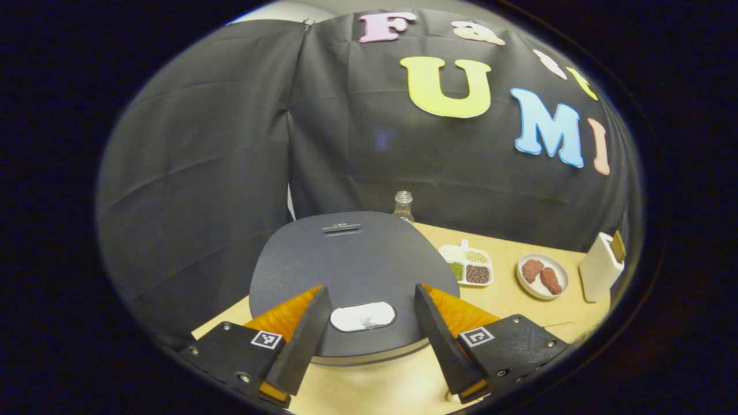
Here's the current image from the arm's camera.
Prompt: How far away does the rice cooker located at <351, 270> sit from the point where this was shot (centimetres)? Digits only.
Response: 19.4

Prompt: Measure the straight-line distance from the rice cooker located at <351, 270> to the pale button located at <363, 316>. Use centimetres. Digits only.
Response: 6.5

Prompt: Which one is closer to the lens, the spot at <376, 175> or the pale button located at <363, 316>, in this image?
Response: pale button located at <363, 316>

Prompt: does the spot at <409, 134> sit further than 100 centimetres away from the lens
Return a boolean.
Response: False

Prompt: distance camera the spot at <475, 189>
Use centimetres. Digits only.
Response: 57.5

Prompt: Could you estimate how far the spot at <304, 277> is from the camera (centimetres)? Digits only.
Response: 18.1

